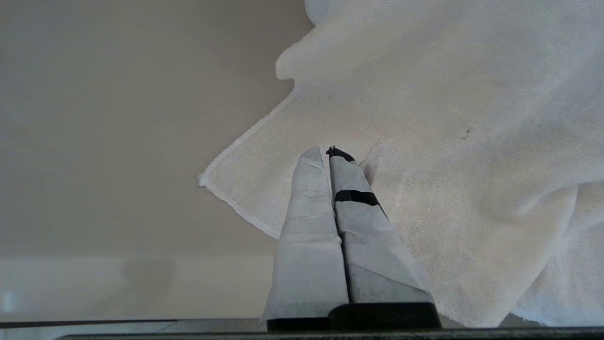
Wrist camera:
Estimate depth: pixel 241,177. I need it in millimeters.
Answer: ~199 mm
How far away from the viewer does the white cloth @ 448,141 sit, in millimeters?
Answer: ~168 mm
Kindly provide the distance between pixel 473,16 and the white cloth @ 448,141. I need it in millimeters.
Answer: ~65 mm
